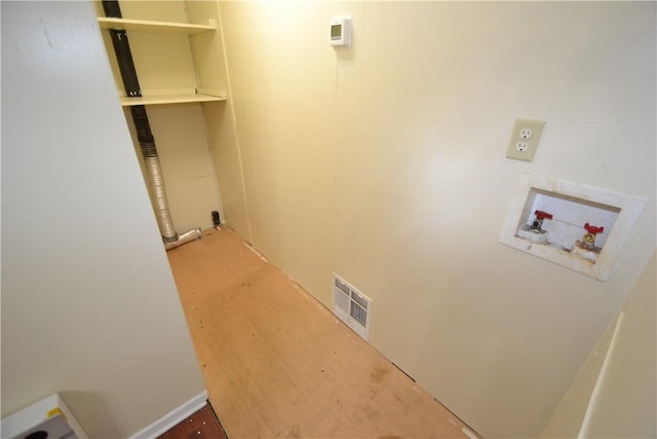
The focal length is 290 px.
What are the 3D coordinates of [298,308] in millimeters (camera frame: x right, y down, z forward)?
(-218, 644, 2078)

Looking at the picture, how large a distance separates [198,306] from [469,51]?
2.16 m

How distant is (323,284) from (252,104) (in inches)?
53.4

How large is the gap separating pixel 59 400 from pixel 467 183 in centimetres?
160

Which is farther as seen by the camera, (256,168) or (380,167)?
(256,168)

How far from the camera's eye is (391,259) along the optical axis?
1.44 metres

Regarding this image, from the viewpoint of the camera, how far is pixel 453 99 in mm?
1012

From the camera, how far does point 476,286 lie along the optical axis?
1.14m

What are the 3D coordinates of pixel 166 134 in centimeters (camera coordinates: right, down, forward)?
(-144, -76, 256)

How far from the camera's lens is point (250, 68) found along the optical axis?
1.91m

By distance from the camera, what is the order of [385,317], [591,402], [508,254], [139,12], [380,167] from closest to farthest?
[591,402] → [508,254] → [380,167] → [385,317] → [139,12]

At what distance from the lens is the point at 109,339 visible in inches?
41.5

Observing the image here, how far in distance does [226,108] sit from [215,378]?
6.41 feet

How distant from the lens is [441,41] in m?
0.99

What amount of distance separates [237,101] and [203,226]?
57.9 inches

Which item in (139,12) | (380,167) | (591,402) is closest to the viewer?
(591,402)

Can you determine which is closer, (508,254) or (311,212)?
(508,254)

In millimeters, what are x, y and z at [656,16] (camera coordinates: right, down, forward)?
(729, -450, 641)

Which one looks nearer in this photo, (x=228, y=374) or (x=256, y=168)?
(x=228, y=374)

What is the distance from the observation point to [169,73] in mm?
2418

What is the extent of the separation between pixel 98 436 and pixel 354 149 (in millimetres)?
1629

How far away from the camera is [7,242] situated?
30.4 inches

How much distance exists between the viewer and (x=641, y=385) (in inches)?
17.7
